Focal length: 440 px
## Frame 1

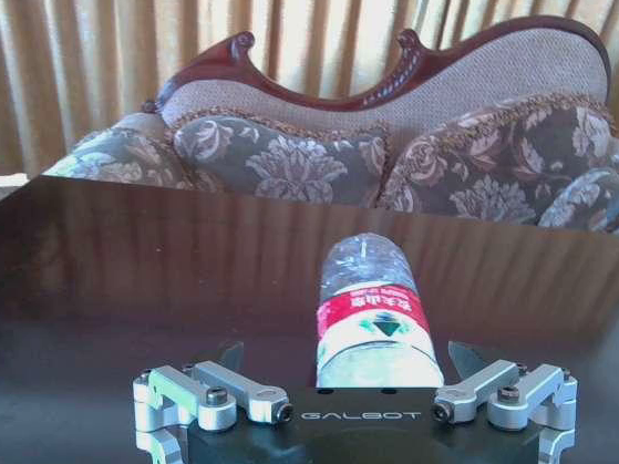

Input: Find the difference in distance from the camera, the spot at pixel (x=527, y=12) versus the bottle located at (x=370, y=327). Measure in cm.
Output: 174.8 cm
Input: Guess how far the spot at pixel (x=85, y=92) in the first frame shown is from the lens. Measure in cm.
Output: 205.9 cm
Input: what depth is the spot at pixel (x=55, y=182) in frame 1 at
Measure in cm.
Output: 47.5 cm
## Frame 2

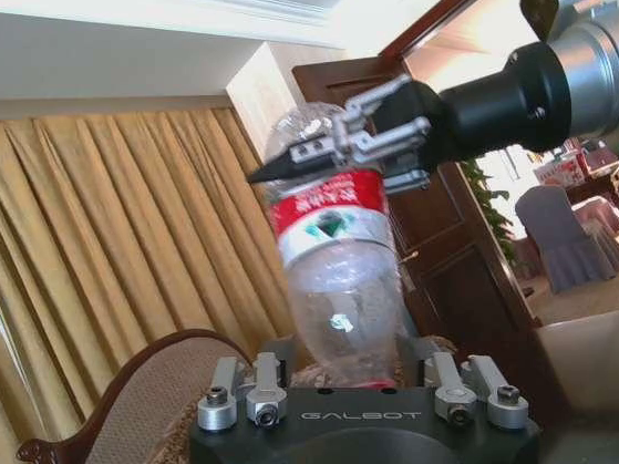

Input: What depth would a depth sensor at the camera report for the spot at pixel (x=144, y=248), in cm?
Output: 238.3 cm
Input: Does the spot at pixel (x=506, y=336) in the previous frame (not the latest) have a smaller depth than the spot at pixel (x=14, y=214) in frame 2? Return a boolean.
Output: true
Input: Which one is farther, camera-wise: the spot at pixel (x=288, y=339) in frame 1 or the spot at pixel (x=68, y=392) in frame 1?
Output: the spot at pixel (x=288, y=339) in frame 1
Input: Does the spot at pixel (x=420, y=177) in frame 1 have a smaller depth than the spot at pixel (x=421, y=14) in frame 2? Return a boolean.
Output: true
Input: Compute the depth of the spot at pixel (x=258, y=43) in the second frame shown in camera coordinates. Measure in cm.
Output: 233.2 cm
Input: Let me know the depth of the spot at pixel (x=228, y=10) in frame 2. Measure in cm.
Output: 221.0 cm
